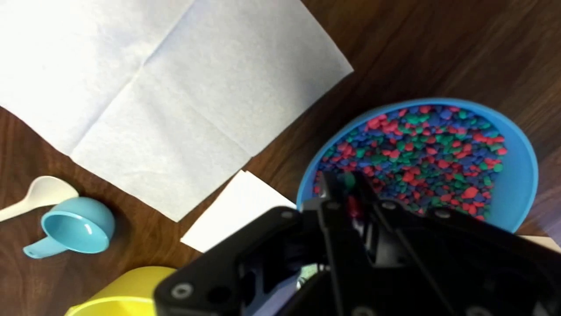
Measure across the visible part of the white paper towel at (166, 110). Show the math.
Physical span ≈ 25.5 cm
Endpoints: (9, 110), (304, 110)
Span in pixels = 304 - 9 = 295 px
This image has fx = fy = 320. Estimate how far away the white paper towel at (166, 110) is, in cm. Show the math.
Depth = focal length × physical span / span in pixels = 320 × 25.5 / 295 = 27.7 cm
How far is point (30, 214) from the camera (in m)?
0.34
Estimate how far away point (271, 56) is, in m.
0.25
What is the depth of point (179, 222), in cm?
34.4
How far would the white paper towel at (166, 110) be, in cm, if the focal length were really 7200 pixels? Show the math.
Depth = focal length × physical span / span in pixels = 7200 × 25.5 / 295 = 622.4 cm
